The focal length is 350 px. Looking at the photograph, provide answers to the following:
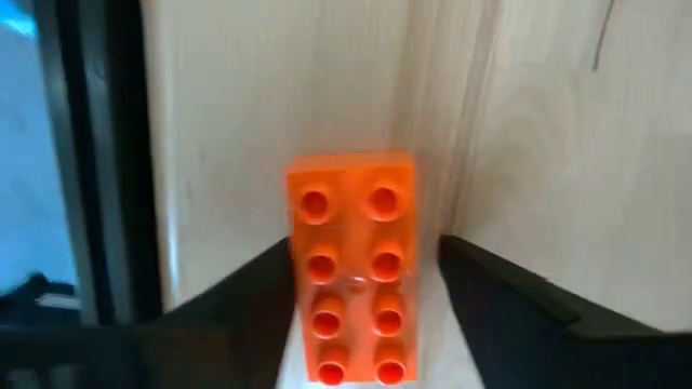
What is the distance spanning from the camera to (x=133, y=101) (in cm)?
9.6

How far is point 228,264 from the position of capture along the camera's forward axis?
108 millimetres

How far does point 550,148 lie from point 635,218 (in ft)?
0.107

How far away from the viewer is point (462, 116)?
0.091 m

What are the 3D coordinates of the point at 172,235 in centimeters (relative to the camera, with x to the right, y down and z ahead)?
(-5.3, 1.4, 10.6)

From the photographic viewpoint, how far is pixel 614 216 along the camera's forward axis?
0.315ft

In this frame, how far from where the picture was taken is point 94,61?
0.092m

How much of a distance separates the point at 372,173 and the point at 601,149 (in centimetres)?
6.4

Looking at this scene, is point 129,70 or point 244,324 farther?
point 129,70

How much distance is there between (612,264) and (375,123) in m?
0.080

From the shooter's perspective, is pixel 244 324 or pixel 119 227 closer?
pixel 244 324

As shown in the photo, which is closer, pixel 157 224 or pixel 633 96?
pixel 633 96

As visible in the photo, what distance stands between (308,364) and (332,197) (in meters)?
0.047

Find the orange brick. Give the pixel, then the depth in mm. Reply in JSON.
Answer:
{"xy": [351, 271], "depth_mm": 84}

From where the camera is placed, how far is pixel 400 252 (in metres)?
0.081

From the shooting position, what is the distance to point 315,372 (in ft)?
0.299

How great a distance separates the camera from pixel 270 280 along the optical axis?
0.075 m

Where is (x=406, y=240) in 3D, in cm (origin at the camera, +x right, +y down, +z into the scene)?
(1.5, 1.2, 8.2)
